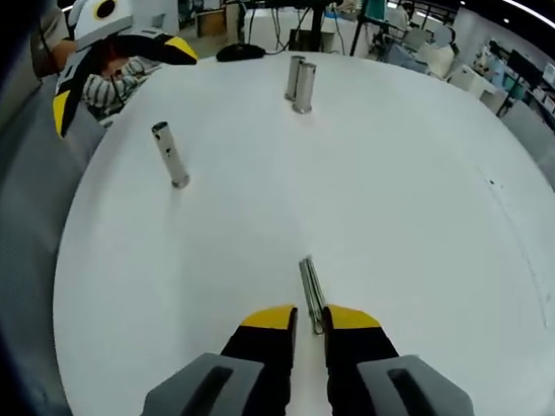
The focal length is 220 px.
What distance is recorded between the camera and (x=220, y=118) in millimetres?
244

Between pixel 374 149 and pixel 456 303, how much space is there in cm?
18.2

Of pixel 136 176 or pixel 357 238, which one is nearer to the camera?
pixel 357 238

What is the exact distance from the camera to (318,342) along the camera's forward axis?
0.113 m

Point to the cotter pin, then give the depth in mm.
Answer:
(312,285), 133 mm

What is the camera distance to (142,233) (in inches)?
6.05

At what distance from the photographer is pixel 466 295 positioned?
0.398 feet

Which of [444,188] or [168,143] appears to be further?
[444,188]

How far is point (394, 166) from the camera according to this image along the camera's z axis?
0.670 ft

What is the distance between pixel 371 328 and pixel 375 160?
0.179 metres

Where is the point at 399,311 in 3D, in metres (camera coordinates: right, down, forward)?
(0.085, 0.074, 0.122)

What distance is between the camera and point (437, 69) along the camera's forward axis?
4.423 ft

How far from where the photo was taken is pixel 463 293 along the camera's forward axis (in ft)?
0.403

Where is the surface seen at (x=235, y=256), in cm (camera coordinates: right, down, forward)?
(-3.0, 3.4, 14.6)

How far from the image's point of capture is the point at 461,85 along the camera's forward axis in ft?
5.794

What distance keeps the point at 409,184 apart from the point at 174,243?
0.224 metres

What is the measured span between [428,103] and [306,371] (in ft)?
1.643

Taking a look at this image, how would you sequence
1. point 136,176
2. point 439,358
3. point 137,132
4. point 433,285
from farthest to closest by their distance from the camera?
1. point 137,132
2. point 136,176
3. point 433,285
4. point 439,358
